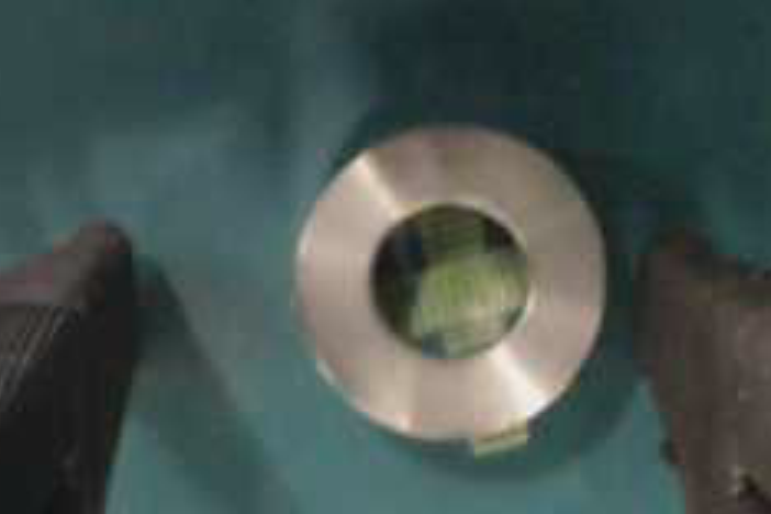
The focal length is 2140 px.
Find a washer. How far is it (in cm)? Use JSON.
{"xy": [482, 397], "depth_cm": 16.6}
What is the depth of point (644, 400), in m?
0.169
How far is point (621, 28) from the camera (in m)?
0.168
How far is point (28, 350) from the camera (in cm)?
12.2
